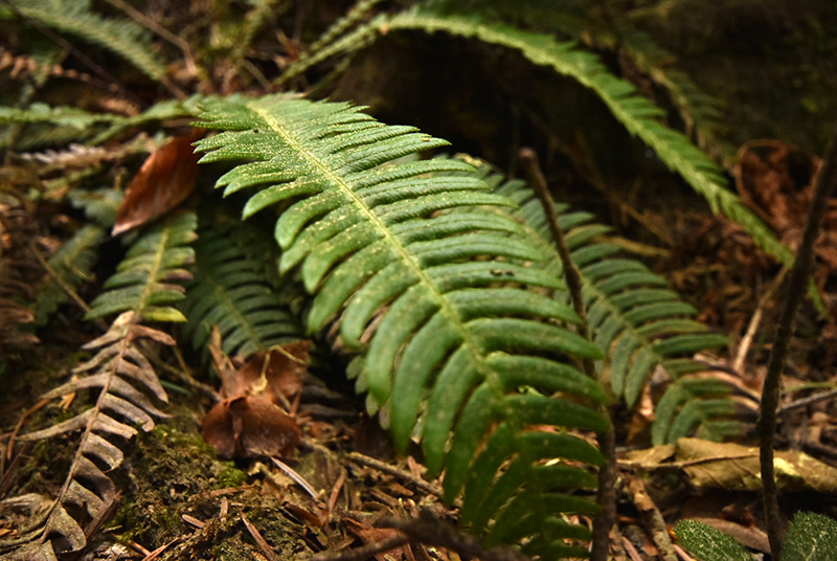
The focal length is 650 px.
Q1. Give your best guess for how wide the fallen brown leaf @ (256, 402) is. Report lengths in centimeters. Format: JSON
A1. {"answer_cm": 4.6}

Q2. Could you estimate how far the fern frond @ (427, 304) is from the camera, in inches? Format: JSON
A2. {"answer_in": 9.7}

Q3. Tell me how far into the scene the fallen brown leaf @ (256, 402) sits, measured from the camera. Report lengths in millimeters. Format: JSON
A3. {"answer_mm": 349}

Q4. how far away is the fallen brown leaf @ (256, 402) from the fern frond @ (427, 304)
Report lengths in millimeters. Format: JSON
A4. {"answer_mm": 148}

